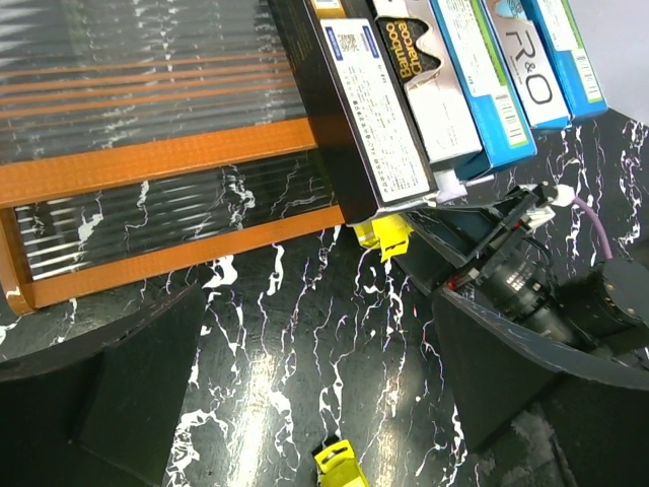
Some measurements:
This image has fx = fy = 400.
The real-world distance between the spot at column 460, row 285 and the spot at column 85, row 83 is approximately 408 mm.
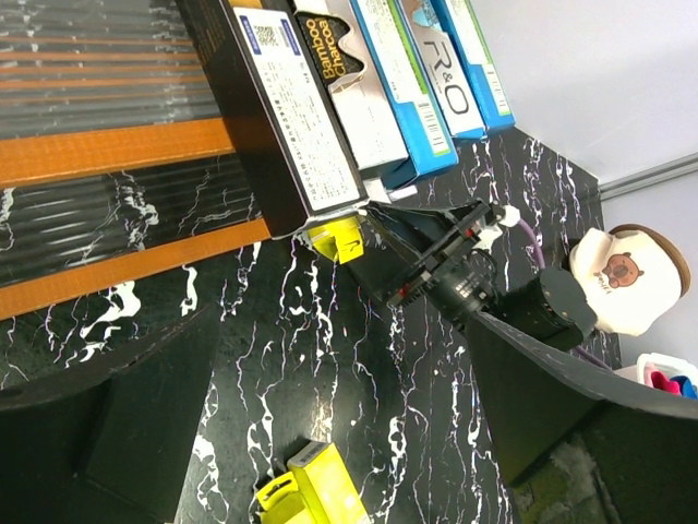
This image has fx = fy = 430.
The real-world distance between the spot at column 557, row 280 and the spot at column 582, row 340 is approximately 55 mm.
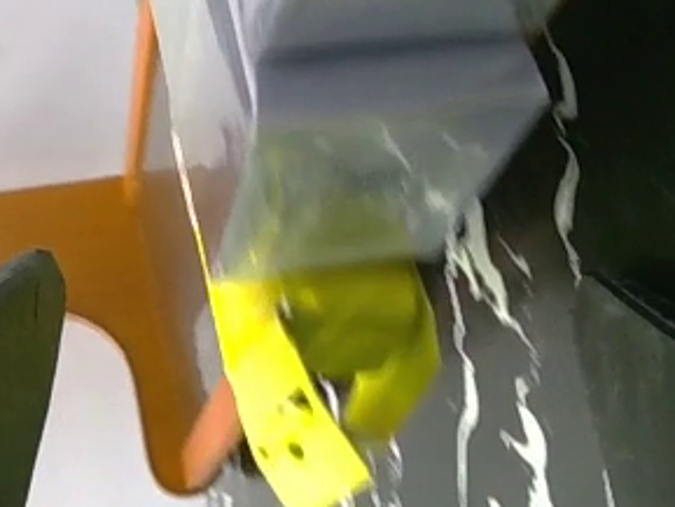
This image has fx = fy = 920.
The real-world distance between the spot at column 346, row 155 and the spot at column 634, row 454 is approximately 56 mm.
